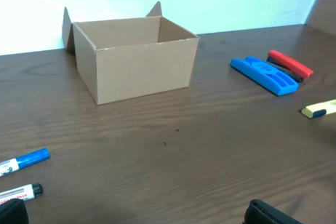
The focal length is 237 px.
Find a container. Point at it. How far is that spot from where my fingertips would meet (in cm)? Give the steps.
Where the fingertips would meet: at (131, 212), depth ≈ 9.5 cm
Container: at (136, 60), depth ≈ 37.8 cm
Forward = object depth - fingertip depth = 37.8 - 9.5 = 28.3 cm
Right of the fingertips ≈ 0.4 cm
Down from the fingertips ≈ -14.4 cm
Total distance = sqrt(forward^2 + right^2 + down^2) = sqrt(28.3^2 + 0.4^2 + (-14.4)^2) = 31.8 cm
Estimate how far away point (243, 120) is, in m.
0.40
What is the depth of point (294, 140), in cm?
36.7
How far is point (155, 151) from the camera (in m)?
0.33
